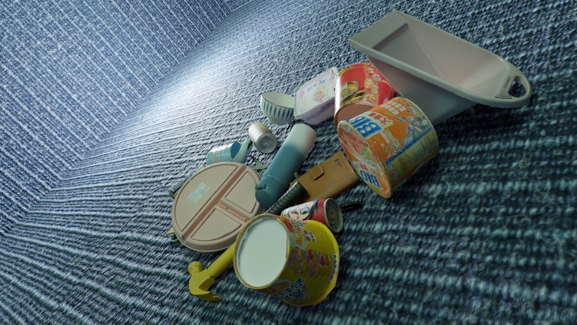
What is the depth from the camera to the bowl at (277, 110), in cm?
114.7
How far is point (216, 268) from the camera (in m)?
0.785
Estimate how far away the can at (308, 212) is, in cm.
72.2
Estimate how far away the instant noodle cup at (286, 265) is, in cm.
62.5
